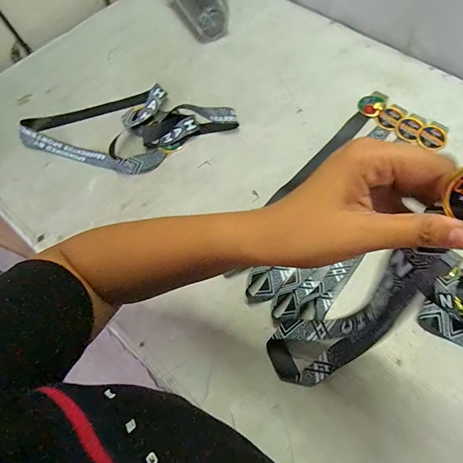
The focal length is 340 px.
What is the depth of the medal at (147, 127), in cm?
59.8
